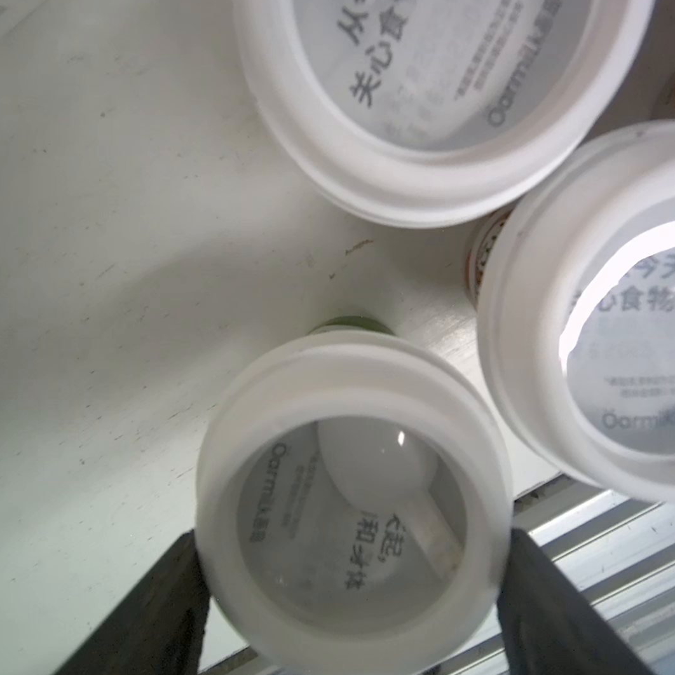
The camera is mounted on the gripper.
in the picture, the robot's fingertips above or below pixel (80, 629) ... Above.
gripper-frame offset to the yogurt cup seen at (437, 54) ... Right by 1.5 centimeters; up by 9.1 centimeters; forward by 2.8 centimeters.
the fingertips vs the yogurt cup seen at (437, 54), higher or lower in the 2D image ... Lower.
